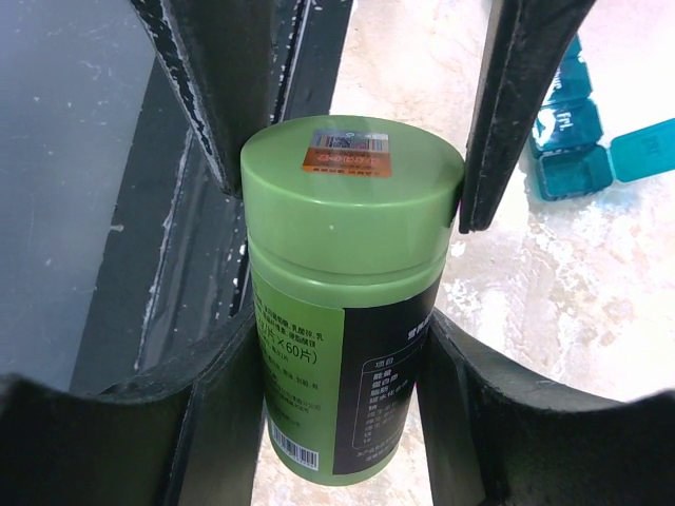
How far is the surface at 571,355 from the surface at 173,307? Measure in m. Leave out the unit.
0.271

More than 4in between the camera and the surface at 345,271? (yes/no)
No.

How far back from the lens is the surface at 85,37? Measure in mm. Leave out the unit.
343

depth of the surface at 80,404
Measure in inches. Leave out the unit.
1.6

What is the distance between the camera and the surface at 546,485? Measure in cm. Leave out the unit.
5.6

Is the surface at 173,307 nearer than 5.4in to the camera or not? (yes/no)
No.

